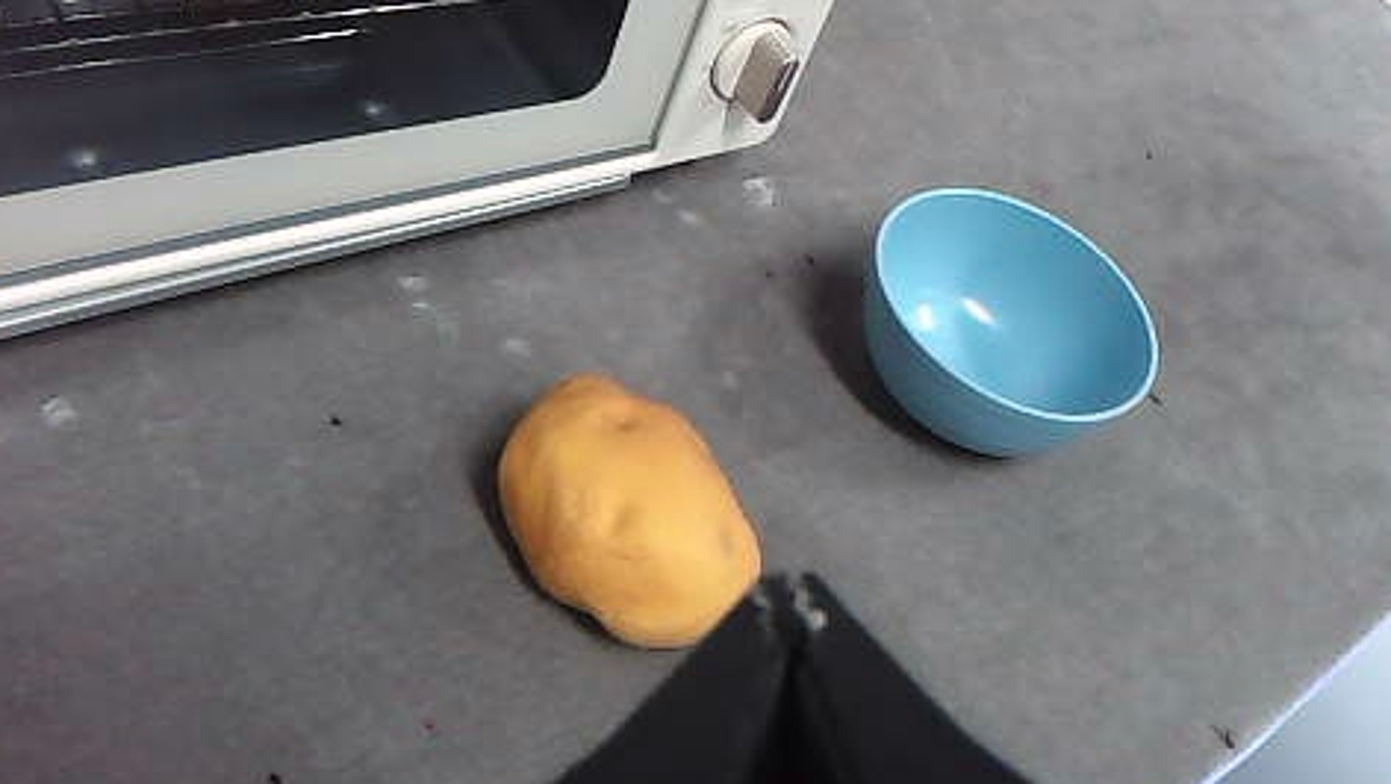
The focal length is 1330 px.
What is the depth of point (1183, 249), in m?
0.68
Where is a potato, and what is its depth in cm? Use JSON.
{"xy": [626, 508], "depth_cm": 40.3}
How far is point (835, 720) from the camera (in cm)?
9.8
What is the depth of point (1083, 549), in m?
0.52
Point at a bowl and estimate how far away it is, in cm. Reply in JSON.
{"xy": [1012, 319], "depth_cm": 57.0}
